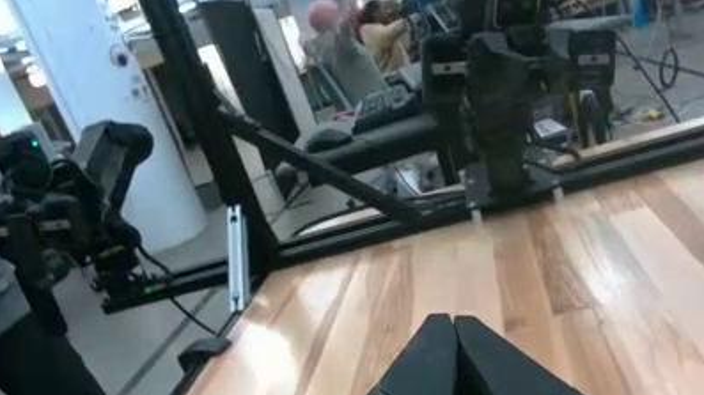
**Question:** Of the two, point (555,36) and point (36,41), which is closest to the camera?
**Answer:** point (555,36)

